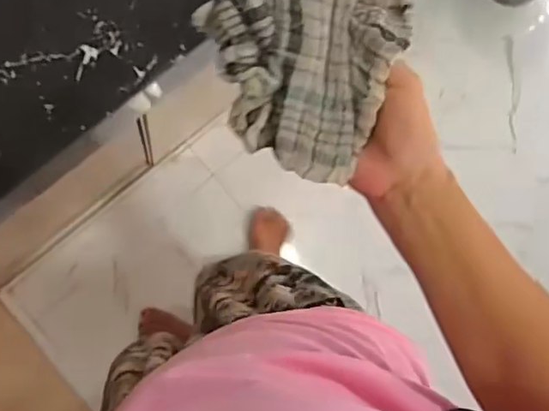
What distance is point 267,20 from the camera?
15.36 inches

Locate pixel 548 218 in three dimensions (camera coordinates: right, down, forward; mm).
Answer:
(641, 27, 1430)

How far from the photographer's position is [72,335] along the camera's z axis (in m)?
1.185

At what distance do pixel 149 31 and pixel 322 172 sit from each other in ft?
0.686

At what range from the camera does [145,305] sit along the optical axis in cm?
126.0

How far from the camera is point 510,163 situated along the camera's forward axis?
143.7 cm

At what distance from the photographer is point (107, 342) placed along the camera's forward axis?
1.211 m

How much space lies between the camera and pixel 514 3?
137.0 centimetres

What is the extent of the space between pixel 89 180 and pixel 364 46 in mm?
782

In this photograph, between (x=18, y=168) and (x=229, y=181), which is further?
(x=229, y=181)

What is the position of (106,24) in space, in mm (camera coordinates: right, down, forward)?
(-144, -155, 477)

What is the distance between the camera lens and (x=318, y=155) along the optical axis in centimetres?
40.0

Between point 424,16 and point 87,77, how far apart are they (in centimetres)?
114.4

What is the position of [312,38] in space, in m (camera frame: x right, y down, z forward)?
(0.025, -0.114, 0.388)

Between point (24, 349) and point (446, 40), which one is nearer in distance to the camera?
point (24, 349)

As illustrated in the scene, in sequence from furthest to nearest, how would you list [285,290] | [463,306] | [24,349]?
[24,349] → [285,290] → [463,306]

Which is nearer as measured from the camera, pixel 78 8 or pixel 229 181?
pixel 78 8

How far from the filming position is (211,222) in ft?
4.280

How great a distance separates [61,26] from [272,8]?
0.198m

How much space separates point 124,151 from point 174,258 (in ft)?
0.979

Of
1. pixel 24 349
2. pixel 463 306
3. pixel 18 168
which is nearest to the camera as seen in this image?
pixel 463 306

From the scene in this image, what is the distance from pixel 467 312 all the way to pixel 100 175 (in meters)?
0.836

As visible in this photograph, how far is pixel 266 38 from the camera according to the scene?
0.395 m
